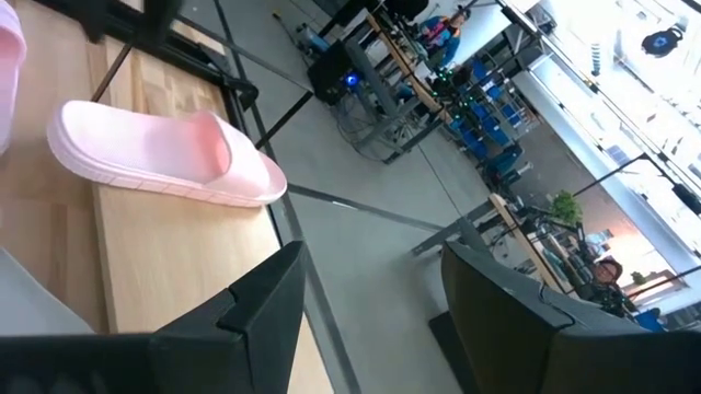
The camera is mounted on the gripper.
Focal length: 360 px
**Along whichever side is longest, how long is the pink slide?**
23.4 centimetres

**Need depth of the pink slide from the camera.**
35.2 centimetres

